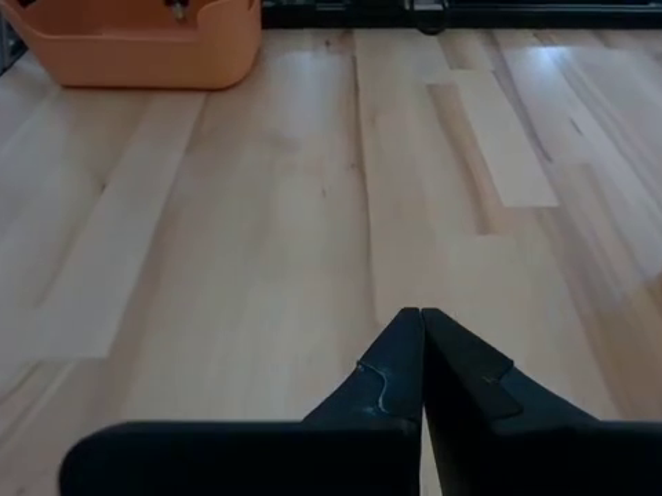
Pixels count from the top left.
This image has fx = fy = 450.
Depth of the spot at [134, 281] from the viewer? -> It's roughly 27.0 cm from the lens.
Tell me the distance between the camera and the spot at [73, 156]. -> About 35.7 cm from the camera.
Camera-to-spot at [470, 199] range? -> Close to 30.7 cm.
